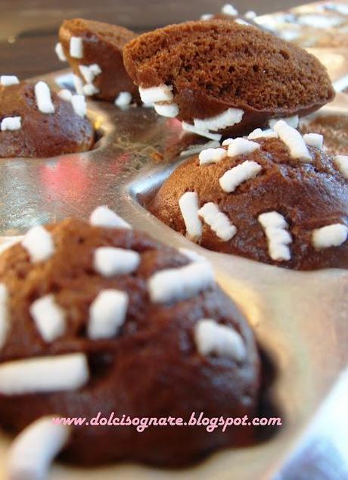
4 inches: is the point at (245, 295) farther than that from the camera? Yes or no?
yes
3 inches: is the white sugar sprinkle at (180, 282) farther than that from the camera? Yes or no?
yes
17 inches: is the chocolate muffin at (225, 76) farther than that from the camera? Yes or no?
no
